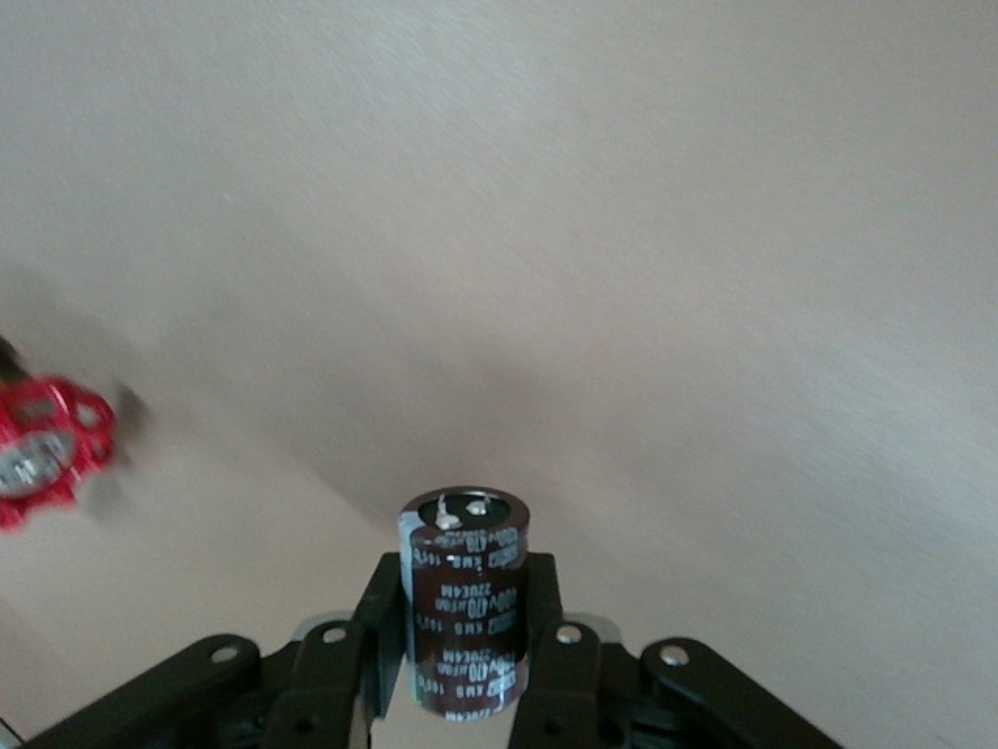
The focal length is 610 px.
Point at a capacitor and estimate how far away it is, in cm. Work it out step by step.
Pixel: (462, 603)
Edge pixels: (464, 487), (464, 720)
Apparent size = 720 - 487 = 233 px
Physical size: about 5.2 cm
Depth = focal length * physical size / apparent size = 610 * 5.2 / 233 = 13.6 cm
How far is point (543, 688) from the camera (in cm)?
9.5
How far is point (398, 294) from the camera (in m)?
0.184
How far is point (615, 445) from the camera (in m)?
0.186
